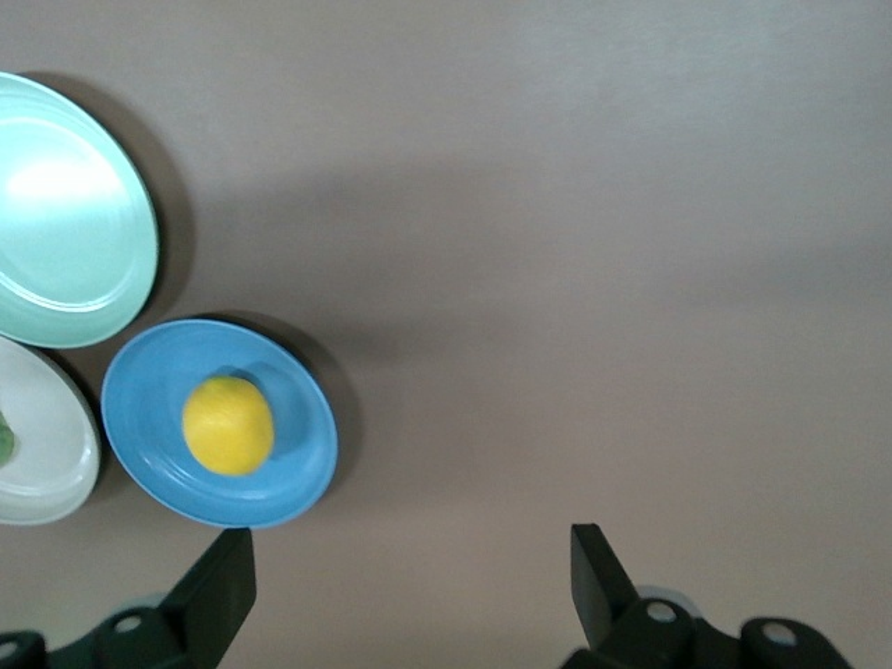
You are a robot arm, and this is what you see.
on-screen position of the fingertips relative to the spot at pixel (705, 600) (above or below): Above.
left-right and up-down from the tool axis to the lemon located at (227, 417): Left: 14.8 cm and down: 2.5 cm.
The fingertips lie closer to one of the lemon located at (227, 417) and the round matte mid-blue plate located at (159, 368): the lemon.
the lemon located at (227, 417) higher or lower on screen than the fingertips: Higher.
